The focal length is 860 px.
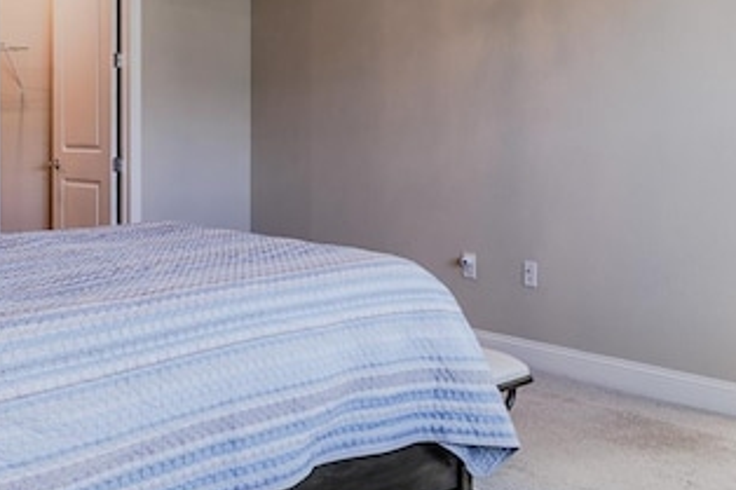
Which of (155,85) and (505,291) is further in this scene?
(155,85)

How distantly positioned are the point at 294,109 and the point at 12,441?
3829mm

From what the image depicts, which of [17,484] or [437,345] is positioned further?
[437,345]

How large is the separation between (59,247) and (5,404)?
41.1 inches

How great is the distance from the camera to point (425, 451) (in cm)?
219

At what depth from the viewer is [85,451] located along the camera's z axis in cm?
159

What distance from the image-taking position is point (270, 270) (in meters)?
2.04

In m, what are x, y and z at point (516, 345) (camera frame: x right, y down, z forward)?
(0.70, 0.46, 4.07)

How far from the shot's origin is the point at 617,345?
366 centimetres

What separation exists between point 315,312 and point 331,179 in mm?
3051

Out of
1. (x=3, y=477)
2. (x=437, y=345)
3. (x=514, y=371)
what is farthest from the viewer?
(x=514, y=371)

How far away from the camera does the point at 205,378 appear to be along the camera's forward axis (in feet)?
5.72

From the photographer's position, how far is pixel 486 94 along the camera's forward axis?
13.4 feet

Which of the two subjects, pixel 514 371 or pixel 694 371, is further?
pixel 694 371

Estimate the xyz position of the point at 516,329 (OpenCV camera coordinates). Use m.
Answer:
(0.70, 0.39, 4.08)

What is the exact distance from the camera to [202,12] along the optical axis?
17.0 ft

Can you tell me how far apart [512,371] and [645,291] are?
3.92 feet

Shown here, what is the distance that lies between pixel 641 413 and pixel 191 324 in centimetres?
214

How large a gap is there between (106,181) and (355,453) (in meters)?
3.50

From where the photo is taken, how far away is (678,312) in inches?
135

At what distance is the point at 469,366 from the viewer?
219 centimetres

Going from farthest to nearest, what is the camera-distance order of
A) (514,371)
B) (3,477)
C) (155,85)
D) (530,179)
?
(155,85)
(530,179)
(514,371)
(3,477)

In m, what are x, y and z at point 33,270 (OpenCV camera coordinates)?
(-0.80, 0.06, 2.08)
